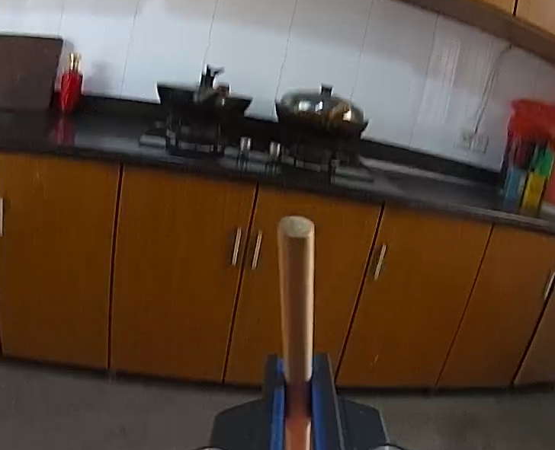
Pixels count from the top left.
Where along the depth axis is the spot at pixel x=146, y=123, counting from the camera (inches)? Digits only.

66.2

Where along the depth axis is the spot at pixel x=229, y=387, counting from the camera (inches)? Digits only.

62.2

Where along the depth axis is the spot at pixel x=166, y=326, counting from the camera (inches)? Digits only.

56.1

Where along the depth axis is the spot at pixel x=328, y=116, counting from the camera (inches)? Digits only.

58.9

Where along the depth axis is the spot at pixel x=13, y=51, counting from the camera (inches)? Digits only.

61.1

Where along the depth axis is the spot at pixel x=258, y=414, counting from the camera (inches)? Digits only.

3.6

